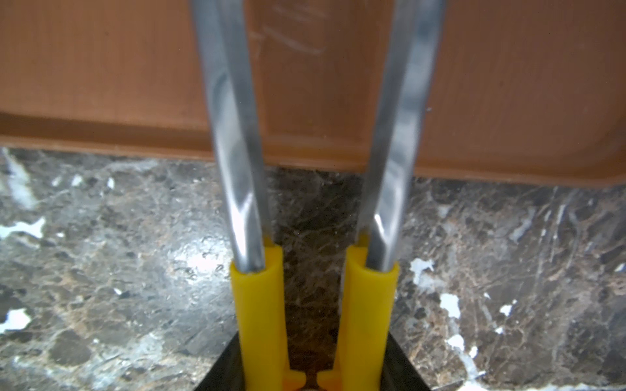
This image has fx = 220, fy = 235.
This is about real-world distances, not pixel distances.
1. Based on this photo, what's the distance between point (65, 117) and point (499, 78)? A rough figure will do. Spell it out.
fifteen centimetres
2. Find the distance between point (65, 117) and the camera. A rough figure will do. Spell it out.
seven centimetres
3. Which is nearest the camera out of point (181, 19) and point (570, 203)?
point (181, 19)
